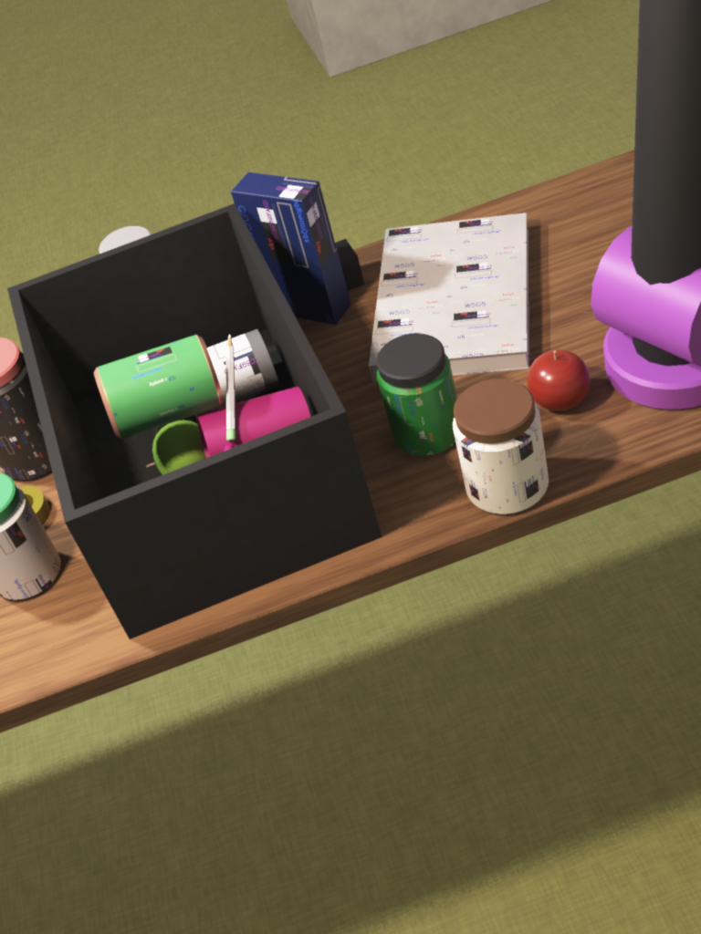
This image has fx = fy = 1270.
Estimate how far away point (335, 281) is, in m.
1.443
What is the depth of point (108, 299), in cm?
138.9
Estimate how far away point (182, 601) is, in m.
1.191
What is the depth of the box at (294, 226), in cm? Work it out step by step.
Physical size ≈ 18.6 cm
Edge pixels: (267, 174), (343, 316)
Size in the image = √((343 − 267)² + (316 − 174)²) = 161 px
Depth = focal length × physical size ÷ size in the image = 1270 × 18.6 ÷ 161 = 146.7 cm
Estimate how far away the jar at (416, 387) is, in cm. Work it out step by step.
Physical size ≈ 12.5 cm
Edge pixels: (406, 334), (430, 454)
Size in the image = √((430 − 406)² + (454 − 334)²) = 122 px
Depth = focal length × physical size ÷ size in the image = 1270 × 12.5 ÷ 122 = 130.1 cm
